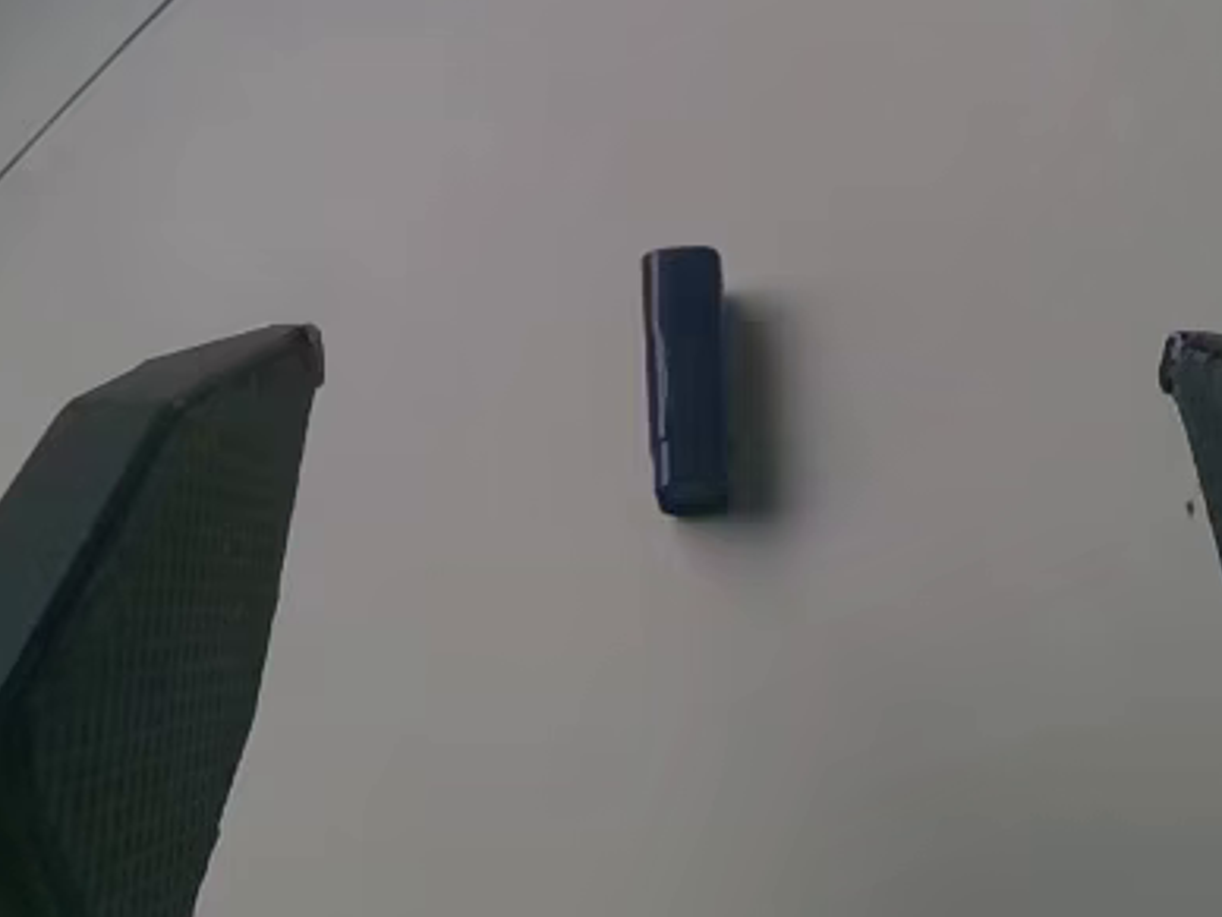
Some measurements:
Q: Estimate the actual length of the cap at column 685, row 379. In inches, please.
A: 1.3 in or so.
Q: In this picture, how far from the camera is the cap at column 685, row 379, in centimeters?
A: Its depth is about 15.0 cm.
